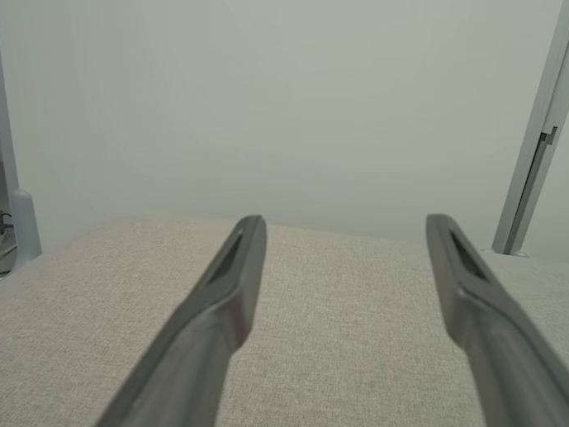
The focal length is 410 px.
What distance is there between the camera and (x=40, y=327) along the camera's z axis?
35.8 cm

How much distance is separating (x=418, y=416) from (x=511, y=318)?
0.233 meters

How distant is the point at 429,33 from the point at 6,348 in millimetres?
664

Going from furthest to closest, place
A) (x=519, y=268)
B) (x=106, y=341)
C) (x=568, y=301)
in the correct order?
(x=519, y=268)
(x=568, y=301)
(x=106, y=341)

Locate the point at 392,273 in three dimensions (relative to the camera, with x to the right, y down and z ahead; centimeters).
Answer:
(11.6, 6.5, 43.3)

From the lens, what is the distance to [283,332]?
342 millimetres

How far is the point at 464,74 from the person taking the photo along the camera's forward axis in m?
0.648

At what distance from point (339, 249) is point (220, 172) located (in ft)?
1.237

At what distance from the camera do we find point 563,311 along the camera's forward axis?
0.369 m

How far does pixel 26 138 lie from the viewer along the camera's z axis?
0.819 metres

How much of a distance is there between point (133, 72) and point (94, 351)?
0.549 meters

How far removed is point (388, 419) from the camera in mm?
266

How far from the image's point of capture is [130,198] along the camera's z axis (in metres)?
0.848

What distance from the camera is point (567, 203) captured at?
0.722 m

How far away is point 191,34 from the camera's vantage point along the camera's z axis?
693mm

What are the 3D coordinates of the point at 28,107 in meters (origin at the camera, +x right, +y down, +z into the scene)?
(-0.459, -0.193, 0.790)

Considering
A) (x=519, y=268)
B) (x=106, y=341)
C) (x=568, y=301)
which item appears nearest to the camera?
(x=106, y=341)

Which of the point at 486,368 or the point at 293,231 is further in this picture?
the point at 293,231

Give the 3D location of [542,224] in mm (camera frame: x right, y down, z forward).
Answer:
(516, 26, 750)

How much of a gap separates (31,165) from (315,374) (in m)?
0.774

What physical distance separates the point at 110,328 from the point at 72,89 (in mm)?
570

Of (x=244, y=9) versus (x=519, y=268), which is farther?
(x=244, y=9)

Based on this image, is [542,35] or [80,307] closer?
[80,307]
